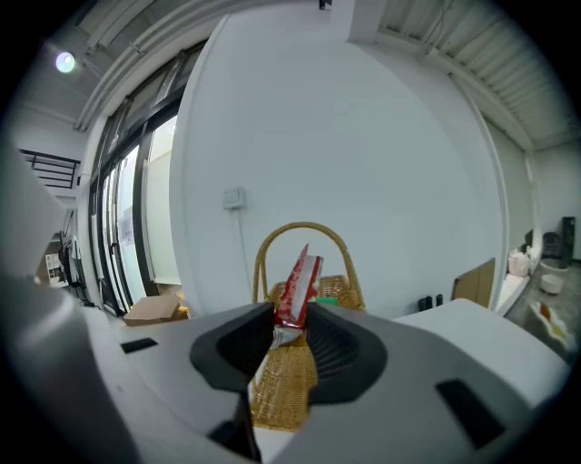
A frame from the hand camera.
Operator: the spot at (352,303) further from lens than the red packet near (298,285)
Robot: Yes.
Operator: Need to know if the spot at (272,309) is further from the camera than the spot at (308,143).
Robot: No.
Operator: Let me know the depth of the spot at (303,106). I need it in cm. Number only.
Robot: 48.5
Operator: The spot at (341,135) is how far from the camera? I need it in cm. Number only.
Robot: 48.1
Operator: Please give distance of the spot at (317,176) from the spot at (272,309). I need it in cm. Number only.
Robot: 50.1
